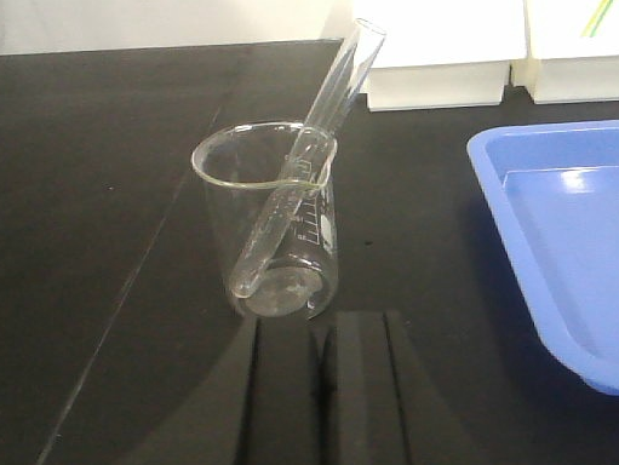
If I'm looking through this camera, how far away is the point at (x=573, y=259)? Reply in plain English.
Answer:
It's 36.8 centimetres away.
If I'm looking through this camera, how far away is the test tube seen at (x=310, y=158)? Reply in plain English.
Answer:
It's 31.4 centimetres away.
If I'm looking through this camera, how far away is the point at (x=207, y=6)? Reply in plain English.
Answer:
It's 79.7 centimetres away.
If I'm looking through this camera, how far away is the point at (x=246, y=432)? Reply in plain English.
Answer:
It's 8.1 centimetres away.
If I'm looking through this camera, how far away is the point at (x=265, y=206)? Reply in plain English.
Answer:
It's 29.9 centimetres away.
If I'm looking through this camera, how far away is the point at (x=171, y=114)? Reply in plain English.
Answer:
It's 63.0 centimetres away.
What's the as-the-crow-flies distance from the point at (x=265, y=206) to the test tube seen at (x=310, y=158)? Reply in plain English.
Answer:
3.8 centimetres
